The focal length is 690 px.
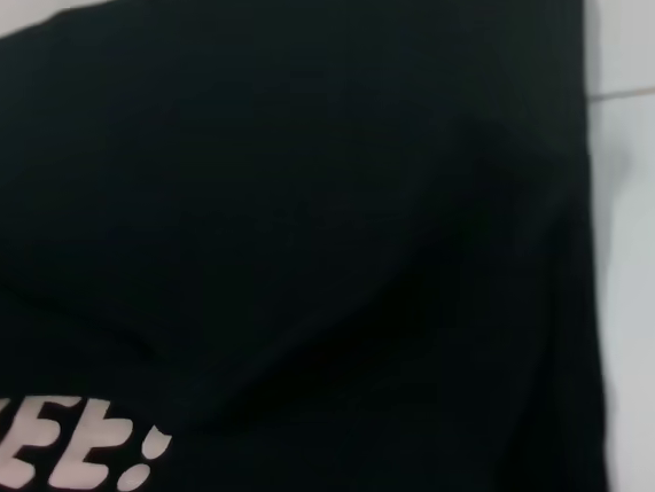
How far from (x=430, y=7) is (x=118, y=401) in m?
0.28

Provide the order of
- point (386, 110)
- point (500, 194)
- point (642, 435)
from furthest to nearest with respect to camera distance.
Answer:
point (386, 110), point (500, 194), point (642, 435)

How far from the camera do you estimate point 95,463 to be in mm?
315

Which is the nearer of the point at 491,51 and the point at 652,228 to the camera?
the point at 652,228

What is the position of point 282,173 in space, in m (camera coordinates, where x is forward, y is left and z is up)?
(0.372, 0.024, 0.039)

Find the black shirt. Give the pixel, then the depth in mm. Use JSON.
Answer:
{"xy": [305, 201], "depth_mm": 354}

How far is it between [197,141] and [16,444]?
0.19 meters

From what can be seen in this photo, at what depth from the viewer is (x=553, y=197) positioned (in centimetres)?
29.7

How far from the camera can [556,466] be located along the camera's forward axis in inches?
9.75

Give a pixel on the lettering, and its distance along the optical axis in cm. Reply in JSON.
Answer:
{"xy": [78, 474], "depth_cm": 31.4}

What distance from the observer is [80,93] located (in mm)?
508

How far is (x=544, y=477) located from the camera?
0.25 m

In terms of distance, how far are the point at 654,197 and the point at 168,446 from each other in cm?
23.2

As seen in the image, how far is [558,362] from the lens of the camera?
265 millimetres

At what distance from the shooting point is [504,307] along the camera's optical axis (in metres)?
0.28

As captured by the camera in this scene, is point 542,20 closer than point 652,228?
No

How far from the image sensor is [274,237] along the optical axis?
13.68 inches

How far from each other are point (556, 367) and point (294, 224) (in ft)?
0.47

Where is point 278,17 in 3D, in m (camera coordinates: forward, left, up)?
(0.464, 0.033, 0.151)
